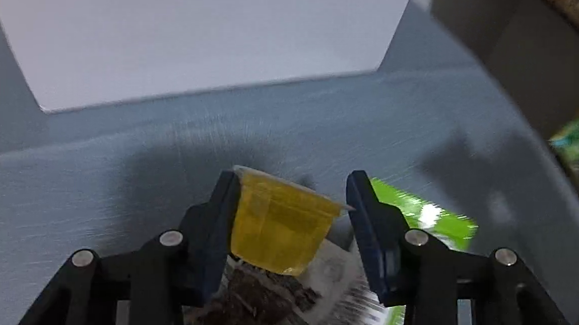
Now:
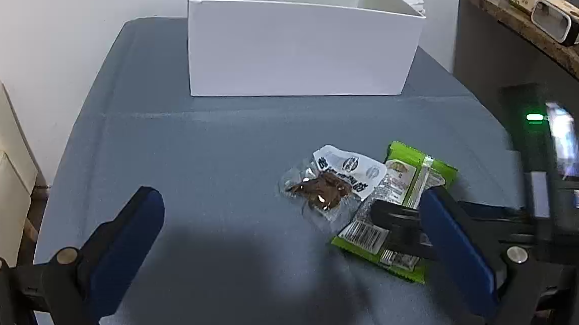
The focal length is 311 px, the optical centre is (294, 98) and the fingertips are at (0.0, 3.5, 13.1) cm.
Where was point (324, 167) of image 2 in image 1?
[240, 262]
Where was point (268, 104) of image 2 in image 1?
[154, 116]
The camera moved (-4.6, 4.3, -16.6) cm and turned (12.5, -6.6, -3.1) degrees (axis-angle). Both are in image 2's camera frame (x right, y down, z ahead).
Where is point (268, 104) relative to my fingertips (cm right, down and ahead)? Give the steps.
In image 1: (154, 116)
Lens distortion: too large to triangulate
Estimated depth ≈ 36.2 cm
Right of the camera = (x - centre x) · depth / focal length = (268 - 294) · 36.2 / 311 = -3.0 cm
Down from the camera = (y - centre y) · depth / focal length = (104 - 98) · 36.2 / 311 = 0.7 cm
From the fingertips = (right, down, depth) - fingertips = (-3.0, 0.7, 36.2) - (0.0, 3.5, 13.1) = (-3.0, -2.8, 23.1) cm
Between the fingers? no
